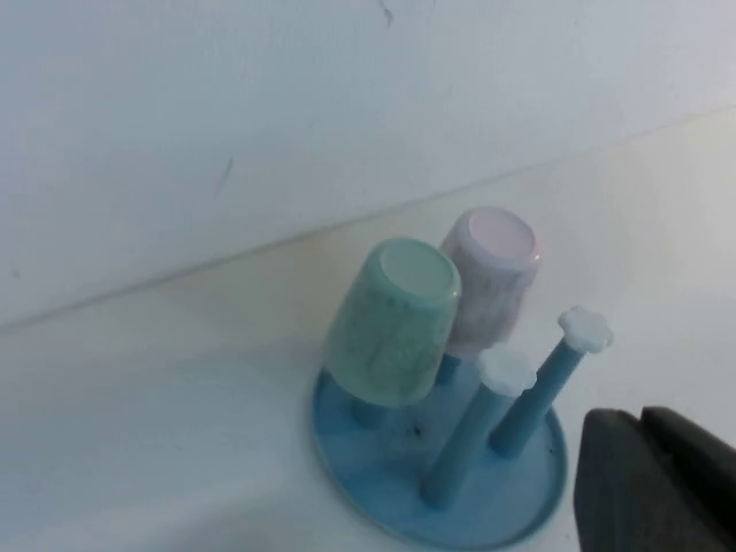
In the actual world, the spot at pixel (508, 240) is how far from the stand at (346, 450)?
about 18.8 centimetres
The spot at pixel (97, 400) is how far from the camera?
about 48.2 centimetres
Determine whether the spot at pixel (232, 36) or the spot at pixel (322, 177) is closer to the camera.
the spot at pixel (232, 36)
Estimate depth: the spot at pixel (288, 407).
about 51.2 centimetres
whether the spot at pixel (201, 362) is farther from the viewer than the spot at pixel (508, 240)
Return a boolean.
true
How far off is the stand at (346, 450) from whoever took this picture?
about 49.7 centimetres
depth from camera for the spot at pixel (283, 159)
about 54.5 centimetres
